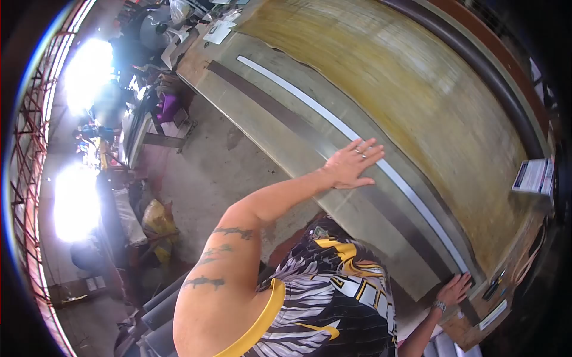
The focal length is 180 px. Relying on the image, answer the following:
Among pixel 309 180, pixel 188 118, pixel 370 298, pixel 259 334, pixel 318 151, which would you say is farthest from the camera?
pixel 188 118

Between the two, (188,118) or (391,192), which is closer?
(391,192)

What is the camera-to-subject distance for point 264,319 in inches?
6.37

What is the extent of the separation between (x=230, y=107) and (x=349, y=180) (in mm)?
496

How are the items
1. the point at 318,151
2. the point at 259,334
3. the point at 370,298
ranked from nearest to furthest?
the point at 259,334 → the point at 370,298 → the point at 318,151

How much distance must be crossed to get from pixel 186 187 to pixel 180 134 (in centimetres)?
67.1

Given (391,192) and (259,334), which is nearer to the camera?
(259,334)

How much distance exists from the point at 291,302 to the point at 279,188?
24.8 centimetres

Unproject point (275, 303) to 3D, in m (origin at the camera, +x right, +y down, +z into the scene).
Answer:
(-0.015, 0.140, 0.184)

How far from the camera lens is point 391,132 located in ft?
1.440

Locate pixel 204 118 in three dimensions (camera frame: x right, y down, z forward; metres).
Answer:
(-0.907, -0.726, 1.747)

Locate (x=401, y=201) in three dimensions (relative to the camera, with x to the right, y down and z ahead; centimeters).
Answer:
(31.5, 4.6, 43.8)

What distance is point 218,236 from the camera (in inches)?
10.87

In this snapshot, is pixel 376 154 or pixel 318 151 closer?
pixel 376 154

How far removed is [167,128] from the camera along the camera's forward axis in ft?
7.123

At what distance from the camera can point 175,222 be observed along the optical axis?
210.3 centimetres

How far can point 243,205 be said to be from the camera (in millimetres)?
354

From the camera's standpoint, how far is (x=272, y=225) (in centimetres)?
154.5

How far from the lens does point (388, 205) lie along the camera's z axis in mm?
454

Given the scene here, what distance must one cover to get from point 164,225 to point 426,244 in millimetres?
2536

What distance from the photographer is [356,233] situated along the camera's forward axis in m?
0.496

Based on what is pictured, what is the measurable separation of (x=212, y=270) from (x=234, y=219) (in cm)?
12.7

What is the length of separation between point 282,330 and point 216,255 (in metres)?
0.137
